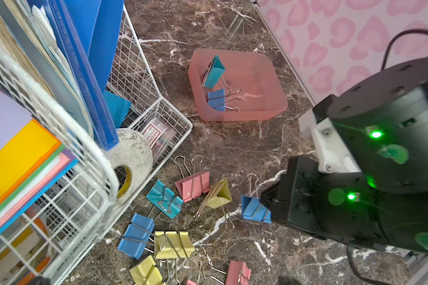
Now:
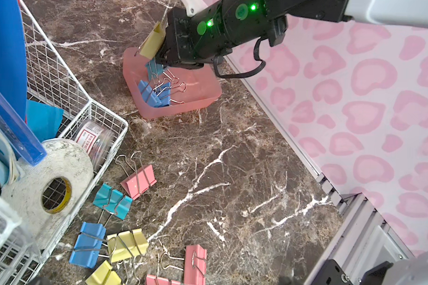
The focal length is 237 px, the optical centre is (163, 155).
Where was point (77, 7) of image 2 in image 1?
[155, 7]
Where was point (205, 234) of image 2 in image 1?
[250, 253]
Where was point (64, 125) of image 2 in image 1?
[130, 117]
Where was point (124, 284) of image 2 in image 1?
[164, 283]
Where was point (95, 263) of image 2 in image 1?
[140, 255]
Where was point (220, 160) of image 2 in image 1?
[276, 180]
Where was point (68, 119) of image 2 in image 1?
[133, 112]
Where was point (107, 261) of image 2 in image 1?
[151, 257]
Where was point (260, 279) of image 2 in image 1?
out of view
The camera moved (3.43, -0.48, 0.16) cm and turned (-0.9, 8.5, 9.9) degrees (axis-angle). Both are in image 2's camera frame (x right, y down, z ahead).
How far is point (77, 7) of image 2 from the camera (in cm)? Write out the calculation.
Same point in image 1: (155, 7)
Lens distortion: small, but non-square pixels can throw off triangulation
Depth ≈ 50.0 cm
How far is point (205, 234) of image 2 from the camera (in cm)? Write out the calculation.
Same point in image 1: (250, 253)
Lens distortion: small, but non-square pixels can throw off triangulation
Depth ≈ 38.6 cm
